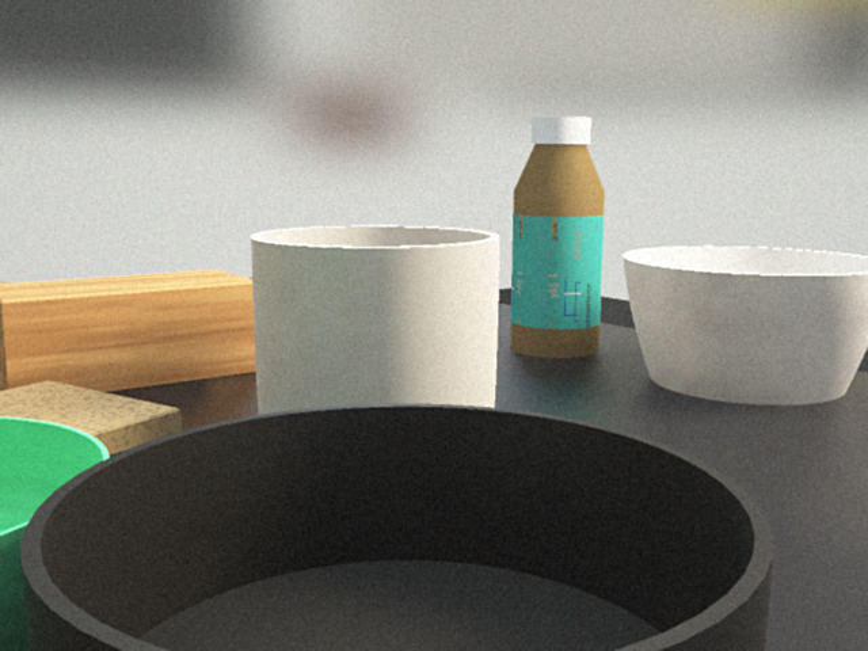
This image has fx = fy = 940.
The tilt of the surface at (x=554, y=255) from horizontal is 90°.
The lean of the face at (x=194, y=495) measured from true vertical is 0°.
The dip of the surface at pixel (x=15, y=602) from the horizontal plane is 80°.
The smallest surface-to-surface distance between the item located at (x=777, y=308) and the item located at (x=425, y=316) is 7.2cm.
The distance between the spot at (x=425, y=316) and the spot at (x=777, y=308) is 14.8cm.
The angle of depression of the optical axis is 10°.
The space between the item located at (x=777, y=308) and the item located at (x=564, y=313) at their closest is 2.5cm.
